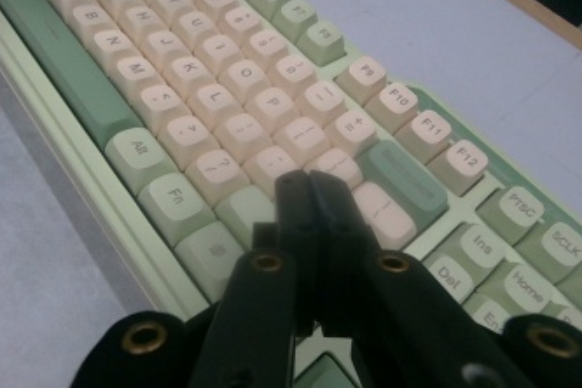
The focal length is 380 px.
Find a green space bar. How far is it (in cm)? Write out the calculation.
Location: (91, 97)
Edge pixels: (43, 68), (79, 42)
Span in pixels = √((79 - 43)² + (68 - 42)²) = 44 px
Real span ≈ 1.7 cm
Depth = focal length · real span / span in pixels = 380 · 1.7 / 44 = 14.7 cm
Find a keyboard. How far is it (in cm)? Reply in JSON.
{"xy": [194, 88], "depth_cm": 15.5}
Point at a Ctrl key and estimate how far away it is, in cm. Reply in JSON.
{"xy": [324, 385], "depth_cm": 10.4}
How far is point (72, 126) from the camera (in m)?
0.141
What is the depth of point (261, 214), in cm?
12.7
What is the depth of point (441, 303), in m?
0.062
